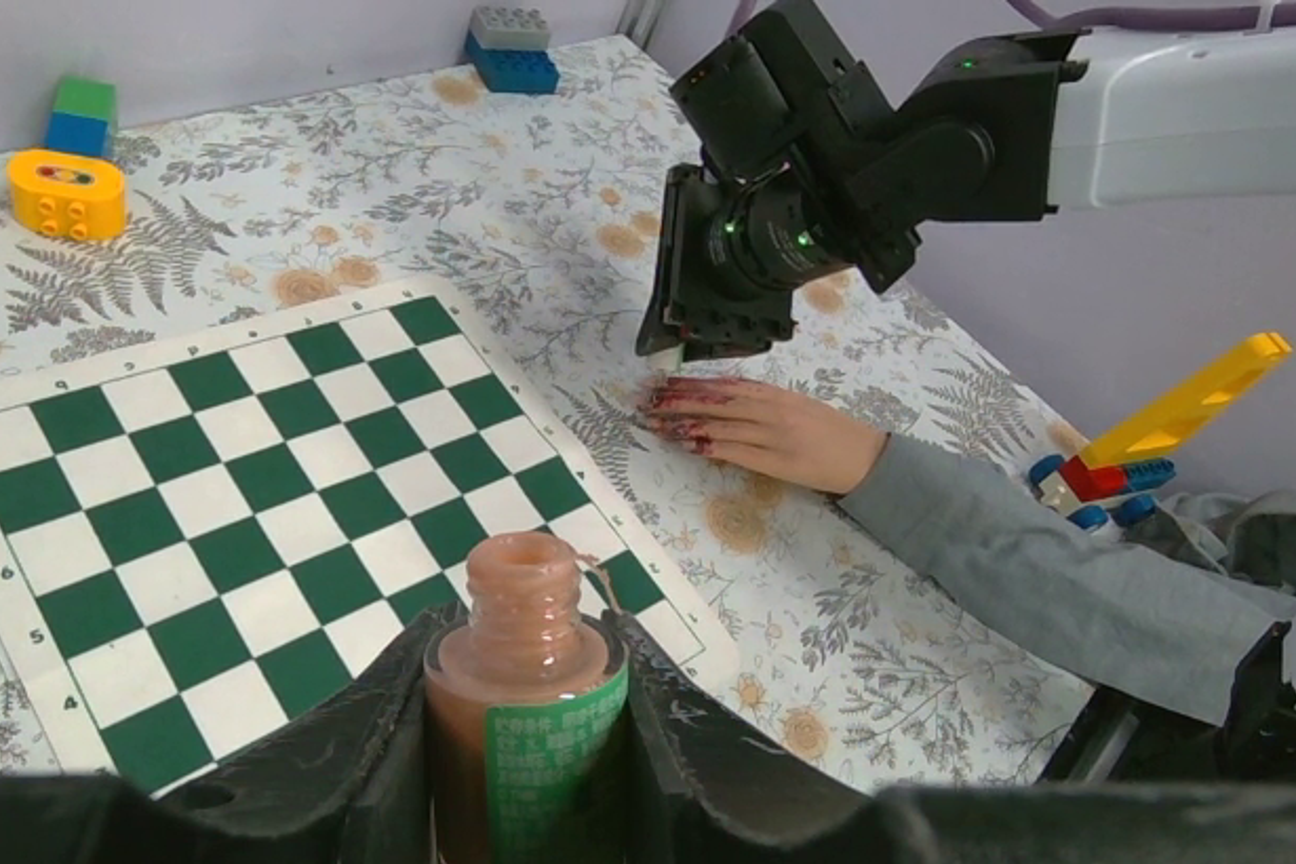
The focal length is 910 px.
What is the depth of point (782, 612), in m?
0.555
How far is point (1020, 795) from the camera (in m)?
0.034
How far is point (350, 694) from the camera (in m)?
0.105
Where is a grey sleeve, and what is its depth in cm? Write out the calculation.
Location: (1124, 616)
Endpoints: (1026, 647), (1077, 530)
Apparent span = sqrt((1077 - 1026)**2 + (647 - 530)**2) = 128 px
Physical span ~ 8.3 cm
Distance = focal length * physical span / apparent span = 910 * 8.3 / 128 = 59.0 cm
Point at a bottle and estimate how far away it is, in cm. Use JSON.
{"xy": [527, 685], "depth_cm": 10.7}
